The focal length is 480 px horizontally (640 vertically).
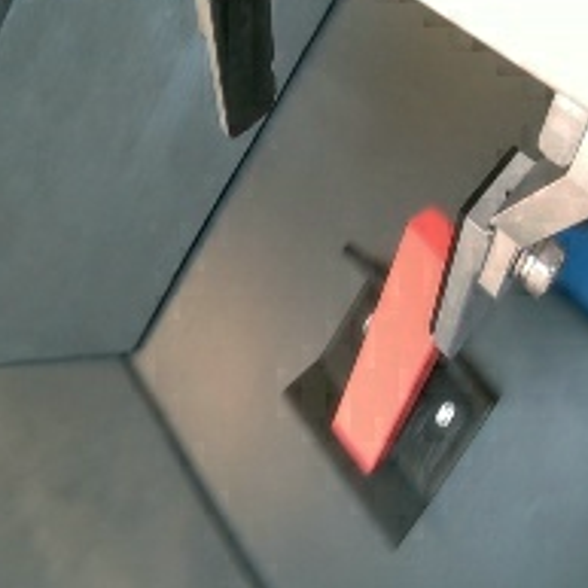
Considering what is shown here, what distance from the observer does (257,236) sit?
438mm

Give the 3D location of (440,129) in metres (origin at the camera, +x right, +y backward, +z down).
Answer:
(0.115, -0.369, -0.097)

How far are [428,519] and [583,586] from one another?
10.5 cm

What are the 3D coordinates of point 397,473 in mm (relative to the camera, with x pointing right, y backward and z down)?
(78, -352, 101)

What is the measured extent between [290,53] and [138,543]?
1.135 ft

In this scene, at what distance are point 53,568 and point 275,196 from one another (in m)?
0.298

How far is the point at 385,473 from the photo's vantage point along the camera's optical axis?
1.150ft

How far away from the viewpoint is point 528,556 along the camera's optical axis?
318 millimetres

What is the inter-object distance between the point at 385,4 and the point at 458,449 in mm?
279

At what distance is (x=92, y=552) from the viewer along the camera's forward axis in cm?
40.3

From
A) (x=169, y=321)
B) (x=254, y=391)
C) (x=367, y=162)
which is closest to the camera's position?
(x=367, y=162)

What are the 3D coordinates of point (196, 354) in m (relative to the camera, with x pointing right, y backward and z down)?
(-0.093, -0.459, 0.044)

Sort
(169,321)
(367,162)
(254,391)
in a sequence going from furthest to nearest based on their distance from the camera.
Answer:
(169,321) > (254,391) > (367,162)

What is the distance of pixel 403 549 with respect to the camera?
35.7 centimetres

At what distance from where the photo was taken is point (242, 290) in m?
0.442

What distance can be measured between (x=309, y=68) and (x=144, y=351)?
10.38 inches

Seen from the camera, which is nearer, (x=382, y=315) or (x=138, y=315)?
(x=382, y=315)

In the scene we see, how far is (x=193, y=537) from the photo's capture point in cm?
41.6

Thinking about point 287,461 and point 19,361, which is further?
point 19,361

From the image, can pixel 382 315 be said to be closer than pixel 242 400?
Yes

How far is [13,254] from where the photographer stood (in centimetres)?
45.1

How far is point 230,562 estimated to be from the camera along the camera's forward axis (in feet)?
1.340

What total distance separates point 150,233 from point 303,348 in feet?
0.559
